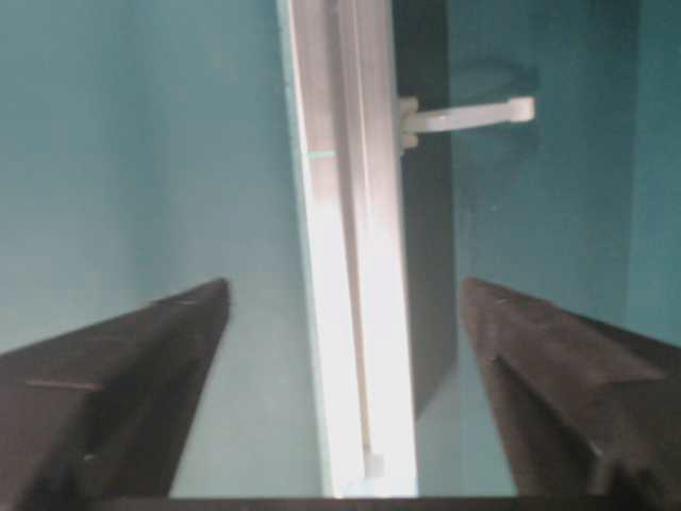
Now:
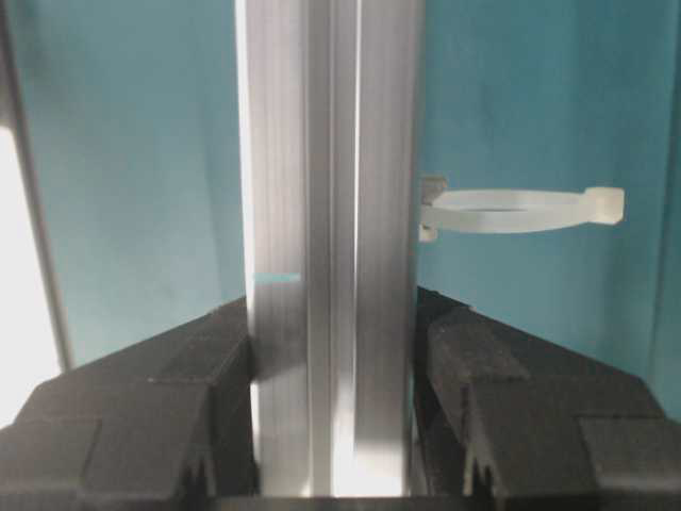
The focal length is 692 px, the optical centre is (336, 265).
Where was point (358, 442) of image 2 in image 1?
out of view
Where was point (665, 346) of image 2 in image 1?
out of view
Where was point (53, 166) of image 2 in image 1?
out of view
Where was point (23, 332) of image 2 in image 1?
out of view
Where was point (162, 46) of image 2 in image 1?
out of view
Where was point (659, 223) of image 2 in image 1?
out of view
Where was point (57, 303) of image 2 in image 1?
out of view
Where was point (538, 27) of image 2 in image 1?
[585, 31]
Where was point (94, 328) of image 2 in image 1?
out of view
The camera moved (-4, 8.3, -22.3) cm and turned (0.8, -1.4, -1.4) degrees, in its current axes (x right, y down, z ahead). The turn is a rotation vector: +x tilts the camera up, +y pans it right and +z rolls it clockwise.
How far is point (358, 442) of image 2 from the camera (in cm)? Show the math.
In image 1: out of view, so can't triangulate
Estimated depth ≈ 12.0 cm
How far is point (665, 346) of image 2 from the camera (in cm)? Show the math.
In image 1: out of view, so can't triangulate
Estimated depth ≈ 52.8 cm
